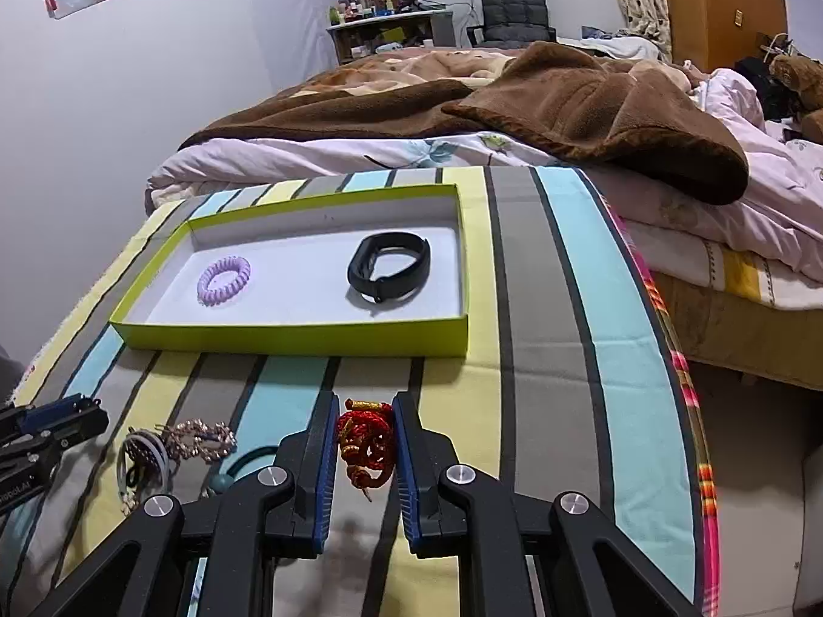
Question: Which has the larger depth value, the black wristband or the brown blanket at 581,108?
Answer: the brown blanket

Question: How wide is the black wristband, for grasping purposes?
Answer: 0.059 metres

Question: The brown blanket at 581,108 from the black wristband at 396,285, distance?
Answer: 0.483 metres

